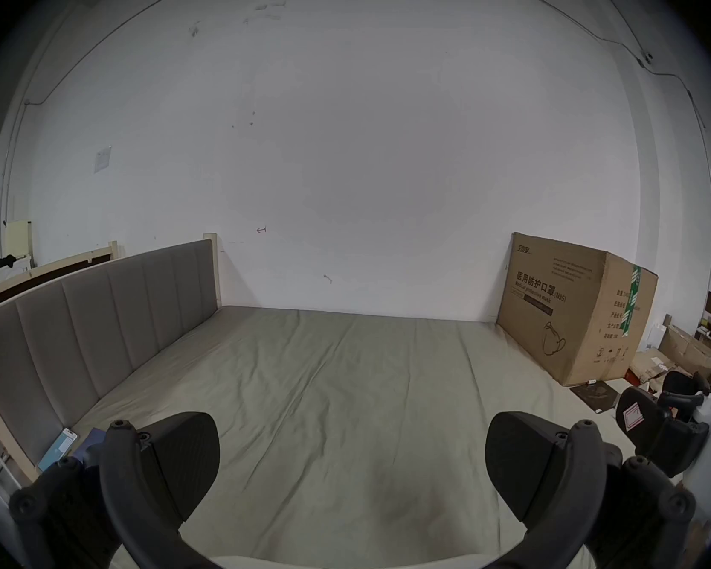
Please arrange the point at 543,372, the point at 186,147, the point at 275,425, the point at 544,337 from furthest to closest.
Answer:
the point at 186,147, the point at 544,337, the point at 543,372, the point at 275,425

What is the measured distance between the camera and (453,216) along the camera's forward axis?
42.20 inches

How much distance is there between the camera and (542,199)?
1019 mm

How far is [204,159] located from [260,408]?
3.959 feet

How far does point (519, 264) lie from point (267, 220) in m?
1.245

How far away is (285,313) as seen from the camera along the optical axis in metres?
1.114

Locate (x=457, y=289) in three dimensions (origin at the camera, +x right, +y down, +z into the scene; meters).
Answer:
(0.519, 0.018, 1.165)

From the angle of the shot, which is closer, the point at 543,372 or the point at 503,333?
the point at 543,372

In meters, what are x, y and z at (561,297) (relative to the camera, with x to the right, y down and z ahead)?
(0.791, 0.034, 0.712)

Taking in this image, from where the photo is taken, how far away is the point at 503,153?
38.20 inches

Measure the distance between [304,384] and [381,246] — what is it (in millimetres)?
718

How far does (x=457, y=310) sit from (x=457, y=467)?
91.4cm

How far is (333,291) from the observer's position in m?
1.176

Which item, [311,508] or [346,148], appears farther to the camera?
[346,148]

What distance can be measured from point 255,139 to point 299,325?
91.6 centimetres

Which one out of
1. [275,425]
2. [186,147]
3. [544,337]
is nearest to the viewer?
[275,425]

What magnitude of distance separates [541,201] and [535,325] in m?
0.688

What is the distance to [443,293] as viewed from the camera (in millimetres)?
1171

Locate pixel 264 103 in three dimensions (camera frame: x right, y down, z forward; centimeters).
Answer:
(-44.0, -90.3, 93.4)

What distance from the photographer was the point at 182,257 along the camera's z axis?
2.710 ft

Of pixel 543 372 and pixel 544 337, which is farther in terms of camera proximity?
pixel 544 337

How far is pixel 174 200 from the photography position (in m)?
1.047

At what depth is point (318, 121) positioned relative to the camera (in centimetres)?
96.7
